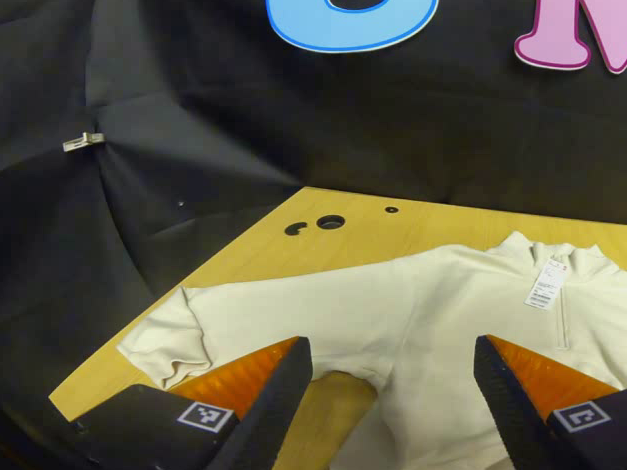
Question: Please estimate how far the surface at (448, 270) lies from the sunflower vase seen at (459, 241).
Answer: no sunflower vase visible

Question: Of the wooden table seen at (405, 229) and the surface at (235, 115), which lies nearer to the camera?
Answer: the wooden table seen at (405, 229)

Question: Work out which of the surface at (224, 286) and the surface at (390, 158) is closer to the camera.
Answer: the surface at (224, 286)

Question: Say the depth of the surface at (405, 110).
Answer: ~18.7 inches

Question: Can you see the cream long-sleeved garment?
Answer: yep

